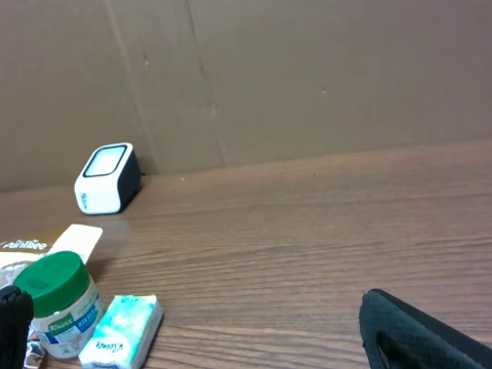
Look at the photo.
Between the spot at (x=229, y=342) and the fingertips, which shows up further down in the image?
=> the spot at (x=229, y=342)
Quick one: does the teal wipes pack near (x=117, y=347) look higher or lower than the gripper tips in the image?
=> lower
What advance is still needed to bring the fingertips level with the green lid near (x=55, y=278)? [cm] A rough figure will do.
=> 17 centimetres
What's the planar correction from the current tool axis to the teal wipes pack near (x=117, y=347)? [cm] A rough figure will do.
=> 7 centimetres to the left and 18 centimetres down
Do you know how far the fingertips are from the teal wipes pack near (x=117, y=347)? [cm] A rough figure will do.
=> 23 centimetres
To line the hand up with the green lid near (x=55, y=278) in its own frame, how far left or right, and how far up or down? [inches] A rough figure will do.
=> 5 inches to the left and 5 inches down
